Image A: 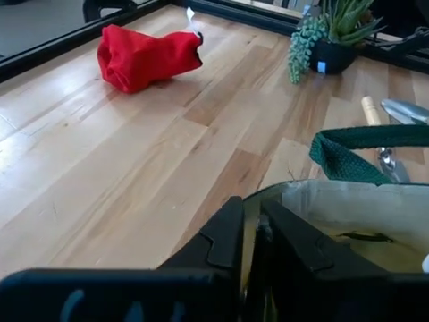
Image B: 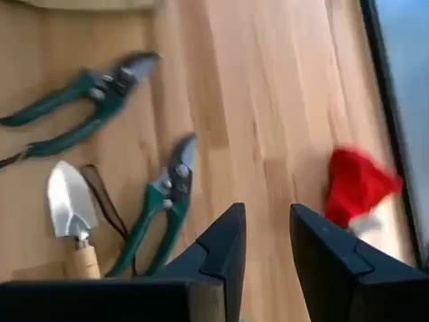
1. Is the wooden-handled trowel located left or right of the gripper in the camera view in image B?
left
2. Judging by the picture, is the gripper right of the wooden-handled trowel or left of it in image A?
left
